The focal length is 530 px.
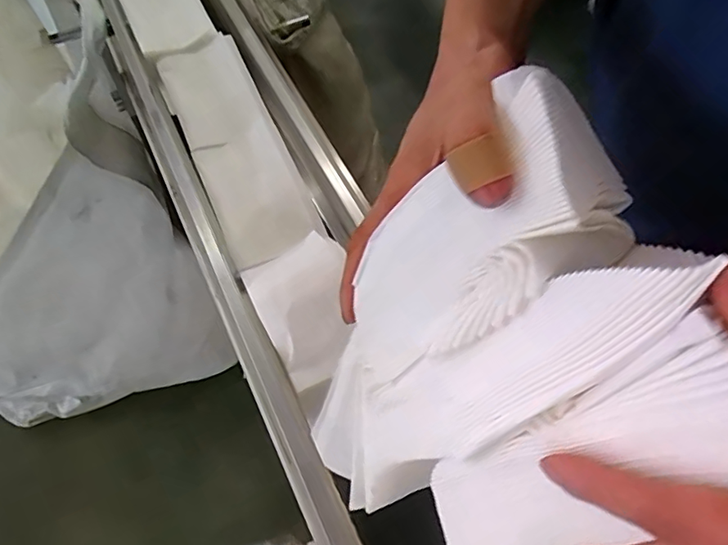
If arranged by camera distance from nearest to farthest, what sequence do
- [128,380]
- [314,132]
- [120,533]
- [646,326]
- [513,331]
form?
1. [646,326]
2. [513,331]
3. [314,132]
4. [128,380]
5. [120,533]

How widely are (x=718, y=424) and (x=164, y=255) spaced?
0.863 meters

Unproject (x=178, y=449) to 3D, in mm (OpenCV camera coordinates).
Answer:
(-416, 396, 1183)

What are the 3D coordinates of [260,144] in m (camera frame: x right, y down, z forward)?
(-0.104, -0.129, 0.526)

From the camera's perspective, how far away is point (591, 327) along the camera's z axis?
216 mm

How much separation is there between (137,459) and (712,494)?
47.12 inches

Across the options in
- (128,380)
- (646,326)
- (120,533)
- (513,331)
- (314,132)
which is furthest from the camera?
(120,533)

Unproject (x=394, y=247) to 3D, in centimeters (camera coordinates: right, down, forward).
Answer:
(1.5, -1.2, 26.9)

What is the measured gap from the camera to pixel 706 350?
0.643 ft

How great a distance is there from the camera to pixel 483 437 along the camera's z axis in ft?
0.800

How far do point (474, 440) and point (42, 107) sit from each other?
114.0 centimetres

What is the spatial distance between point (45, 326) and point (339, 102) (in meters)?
0.604

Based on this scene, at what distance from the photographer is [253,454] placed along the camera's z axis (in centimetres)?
119.4

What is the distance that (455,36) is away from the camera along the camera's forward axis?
0.292m

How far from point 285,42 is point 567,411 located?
1.675ft

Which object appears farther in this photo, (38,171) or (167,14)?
(38,171)

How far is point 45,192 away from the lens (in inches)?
26.85

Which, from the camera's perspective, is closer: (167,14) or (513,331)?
(513,331)

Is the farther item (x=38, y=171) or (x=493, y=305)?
(x=38, y=171)

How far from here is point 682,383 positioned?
7.94 inches

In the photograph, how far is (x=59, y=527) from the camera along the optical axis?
111.3cm

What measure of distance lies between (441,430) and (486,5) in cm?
22.0

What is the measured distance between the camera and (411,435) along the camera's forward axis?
27.7 cm
